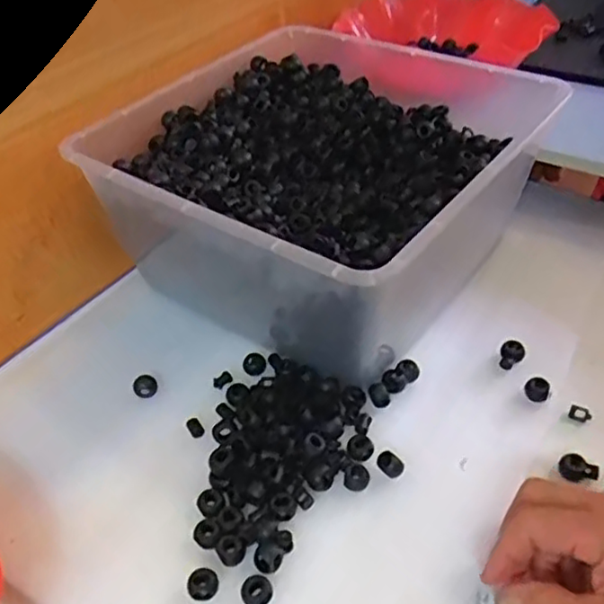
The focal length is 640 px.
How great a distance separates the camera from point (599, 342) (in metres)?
0.504

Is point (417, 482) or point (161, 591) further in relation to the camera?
point (417, 482)

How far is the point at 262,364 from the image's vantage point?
49.5cm

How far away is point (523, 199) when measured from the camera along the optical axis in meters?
0.609

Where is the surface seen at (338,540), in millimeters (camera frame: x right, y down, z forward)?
(22, 146, 393)

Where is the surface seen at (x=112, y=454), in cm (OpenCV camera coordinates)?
(-13.2, 10.6, 44.7)

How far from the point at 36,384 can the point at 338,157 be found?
0.322 metres

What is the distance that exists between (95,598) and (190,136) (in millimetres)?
353

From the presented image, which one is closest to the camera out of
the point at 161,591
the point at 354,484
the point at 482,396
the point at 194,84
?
the point at 161,591

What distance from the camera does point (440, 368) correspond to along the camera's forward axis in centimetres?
48.5

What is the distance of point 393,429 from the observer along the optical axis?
0.443m

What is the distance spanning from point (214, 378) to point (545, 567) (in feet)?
0.839

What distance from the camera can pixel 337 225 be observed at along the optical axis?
0.506 meters

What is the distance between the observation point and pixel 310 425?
427 mm

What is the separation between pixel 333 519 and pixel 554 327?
0.786 ft

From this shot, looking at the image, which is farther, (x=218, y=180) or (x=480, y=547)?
(x=218, y=180)

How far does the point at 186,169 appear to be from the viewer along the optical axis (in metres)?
0.513

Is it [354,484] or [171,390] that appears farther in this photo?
[171,390]

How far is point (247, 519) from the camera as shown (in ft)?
1.318

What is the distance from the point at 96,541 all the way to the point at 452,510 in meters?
0.222

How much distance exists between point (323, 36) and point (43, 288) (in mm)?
363

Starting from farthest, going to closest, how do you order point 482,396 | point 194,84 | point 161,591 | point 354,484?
point 194,84 > point 482,396 > point 354,484 > point 161,591

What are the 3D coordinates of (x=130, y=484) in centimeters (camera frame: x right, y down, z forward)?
(-11.4, 12.1, 42.6)
